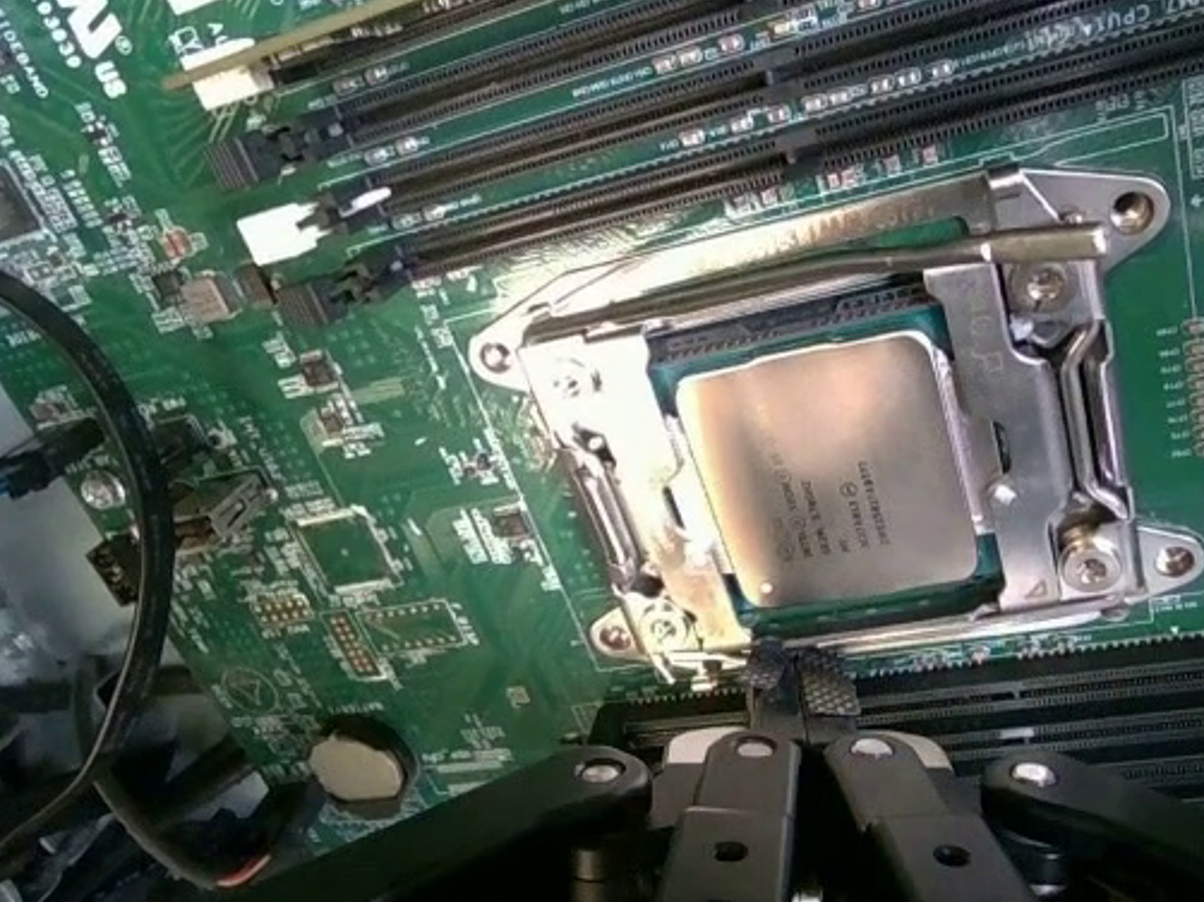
Suppose the image is mirrored so that its top and bottom trade places. Is the cpu then on the right or left side? Right
Compared with panning right, does panning the camera left carry less or more chance of the cpu blocking the middle of the view? Less
